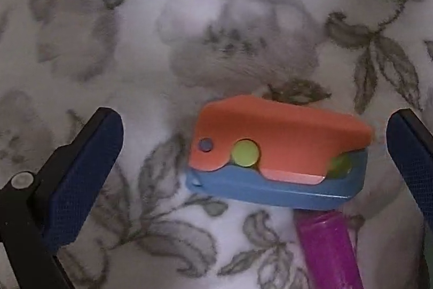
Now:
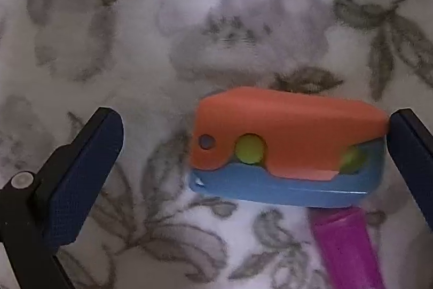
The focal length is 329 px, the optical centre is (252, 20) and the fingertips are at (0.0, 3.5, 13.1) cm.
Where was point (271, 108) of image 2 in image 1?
[267, 116]
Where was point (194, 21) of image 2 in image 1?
[195, 30]
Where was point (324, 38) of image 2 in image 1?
[315, 53]
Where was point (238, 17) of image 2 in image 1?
[236, 29]
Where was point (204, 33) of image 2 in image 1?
[204, 43]
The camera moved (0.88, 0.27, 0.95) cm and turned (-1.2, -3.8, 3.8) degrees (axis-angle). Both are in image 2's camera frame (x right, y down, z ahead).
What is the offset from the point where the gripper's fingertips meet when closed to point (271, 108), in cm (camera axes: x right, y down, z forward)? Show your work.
Match in image 1: (267, 116)
Lens distortion: small
Corrected for the turn = (267, 116) rotated by (1.2, 3.8, -3.8) degrees = (295, 107)
Shift in x = 295 - 271 = 24 px
Pixels from centre = 295 - 252 = 43 px
Depth = (focal length * move right - pixels from centre * move ahead) / shift = (329 * 0.88 - 43 * 0.95) / 24 = (289.52 - 40.85) / 24 = 248.67 / 24 = 10.4 cm
Right of the camera = (x - centre x) * depth / focal length = (271 - 252) * 10.4 / 329 = 0.6 cm
Down from the camera = (y - centre y) * depth / focal length = (108 - 20) * 10.4 / 329 = 2.8 cm
Offset = (right, down, depth) - fingertips = (0.6, 2.8, 10.4) - (0.0, 3.5, 13.1) = (0.6, -0.7, -2.7) cm
Would the fingertips close on that exact spot? maybe
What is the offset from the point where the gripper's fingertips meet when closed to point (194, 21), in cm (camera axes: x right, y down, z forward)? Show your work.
Match in image 1: (195, 30)
Lens distortion: small
Corrected for the turn = (195, 30) rotated by (1.2, 3.8, -3.8) degrees = (218, 26)
Shift in x = 218 - 194 = 24 px
Pixels from centre = 218 - 252 = -34 px
Depth = (focal length * move right - pixels from centre * move ahead) / shift = (329 * 0.88 - (-34) * 0.95) / 24 = (289.52 - (-32.3)) / 24 = 321.82 / 24 = 13.4 cm
Right of the camera = (x - centre x) * depth / focal length = (194 - 252) * 13.4 / 329 = -2.4 cm
Down from the camera = (y - centre y) * depth / focal length = (21 - 20) * 13.4 / 329 = 0.0 cm
Offset = (right, down, depth) - fingertips = (-2.4, 0.0, 13.4) - (0.0, 3.5, 13.1) = (-2.4, -3.5, 0.3) cm
Would the fingertips close on that exact spot? no
